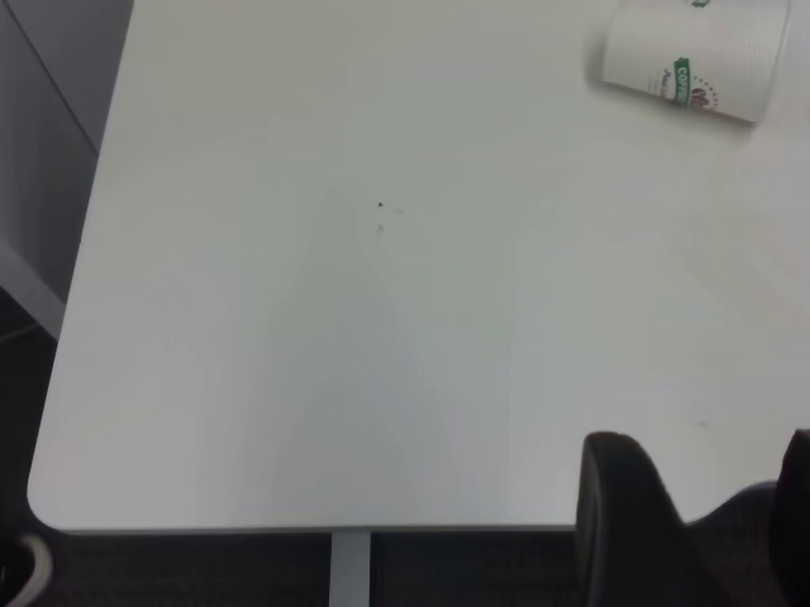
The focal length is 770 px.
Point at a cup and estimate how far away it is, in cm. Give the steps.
Location: (690, 57)
Endpoints: (610, 26), (776, 63)
Size in pixels = sqrt((776 - 610)^2 + (63 - 26)^2) = 170 px
Physical size: about 11.8 cm
Depth = focal length * physical size / size in pixels = 770 * 11.8 / 170 = 53.4 cm
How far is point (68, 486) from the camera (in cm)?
49.5
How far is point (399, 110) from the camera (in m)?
0.614
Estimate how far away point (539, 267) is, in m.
0.550
